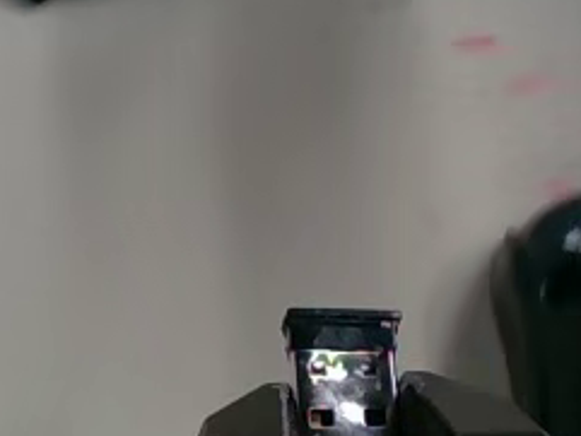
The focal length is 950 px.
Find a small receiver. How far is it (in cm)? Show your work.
Location: (348, 376)
Edge pixels: (297, 393), (396, 393)
Apparent span = 396 - 297 = 99 px
True span: about 1.1 cm
Distance from the camera = focal length * true span / apparent span = 950 * 1.1 / 99 = 10.6 cm
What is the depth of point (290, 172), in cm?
24.3
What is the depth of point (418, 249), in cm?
22.5
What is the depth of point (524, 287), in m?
0.191
